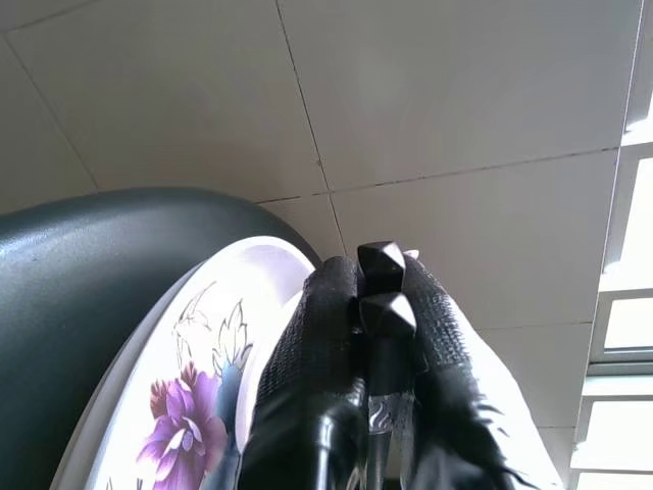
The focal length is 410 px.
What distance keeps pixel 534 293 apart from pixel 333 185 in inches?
9.32

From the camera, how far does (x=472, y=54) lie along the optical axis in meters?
0.299

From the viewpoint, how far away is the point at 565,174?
1.120ft

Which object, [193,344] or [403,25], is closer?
[193,344]

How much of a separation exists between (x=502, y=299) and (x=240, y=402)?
33.0 cm

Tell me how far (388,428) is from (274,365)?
0.081ft

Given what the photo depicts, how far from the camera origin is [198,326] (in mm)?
165

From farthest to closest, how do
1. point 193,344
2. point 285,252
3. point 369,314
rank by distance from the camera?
point 285,252 > point 193,344 > point 369,314

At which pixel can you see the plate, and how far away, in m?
(172, 409), 0.148 m

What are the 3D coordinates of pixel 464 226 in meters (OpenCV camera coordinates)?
(0.128, -0.012, 0.387)

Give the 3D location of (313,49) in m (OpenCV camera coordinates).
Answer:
(-0.011, -0.145, 0.316)

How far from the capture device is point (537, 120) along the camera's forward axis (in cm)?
31.9

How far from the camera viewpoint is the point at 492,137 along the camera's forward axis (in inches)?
13.10

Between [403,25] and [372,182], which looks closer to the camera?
[403,25]

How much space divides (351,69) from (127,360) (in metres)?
0.274

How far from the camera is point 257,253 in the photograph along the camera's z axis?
208 millimetres

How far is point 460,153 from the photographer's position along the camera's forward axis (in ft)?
1.133

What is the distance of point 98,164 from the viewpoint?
42.0 centimetres
